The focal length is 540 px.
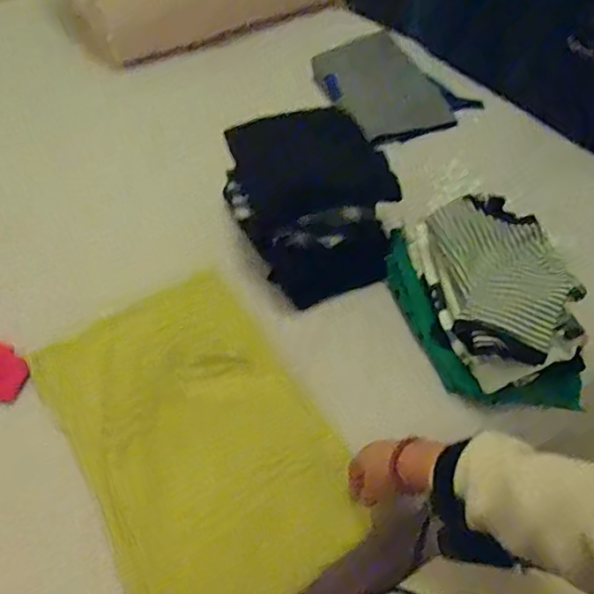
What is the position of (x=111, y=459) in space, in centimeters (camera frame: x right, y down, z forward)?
(-22.2, 19.5, 64.2)

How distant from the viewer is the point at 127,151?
161.4 centimetres

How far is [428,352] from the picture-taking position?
0.763m

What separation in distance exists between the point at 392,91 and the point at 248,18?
512mm

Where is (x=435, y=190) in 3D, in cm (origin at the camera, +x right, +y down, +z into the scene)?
(27.4, -20.9, 105.8)

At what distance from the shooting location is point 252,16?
4.831 ft

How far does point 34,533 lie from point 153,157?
1192 mm

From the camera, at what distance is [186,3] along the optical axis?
1449 millimetres

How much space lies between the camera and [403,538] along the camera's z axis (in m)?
0.602

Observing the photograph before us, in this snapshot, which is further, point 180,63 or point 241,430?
point 180,63

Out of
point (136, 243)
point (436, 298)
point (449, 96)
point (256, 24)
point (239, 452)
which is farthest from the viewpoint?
point (136, 243)

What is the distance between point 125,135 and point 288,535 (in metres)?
1.334

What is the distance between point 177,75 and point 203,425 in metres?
1.205

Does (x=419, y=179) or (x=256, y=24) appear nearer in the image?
(x=419, y=179)

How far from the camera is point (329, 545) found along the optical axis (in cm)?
61.8

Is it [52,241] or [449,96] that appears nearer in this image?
[449,96]

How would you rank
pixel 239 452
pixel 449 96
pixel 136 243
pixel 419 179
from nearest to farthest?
pixel 239 452 < pixel 419 179 < pixel 449 96 < pixel 136 243

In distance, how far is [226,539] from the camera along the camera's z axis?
2.043 feet

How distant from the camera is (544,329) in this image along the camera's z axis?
2.191 feet

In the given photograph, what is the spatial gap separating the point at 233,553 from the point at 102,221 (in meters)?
1.230

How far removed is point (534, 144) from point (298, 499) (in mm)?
912

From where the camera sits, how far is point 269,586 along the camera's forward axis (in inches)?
23.62

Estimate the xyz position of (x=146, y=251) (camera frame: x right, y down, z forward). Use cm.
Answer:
(-47.2, -14.2, 168.3)
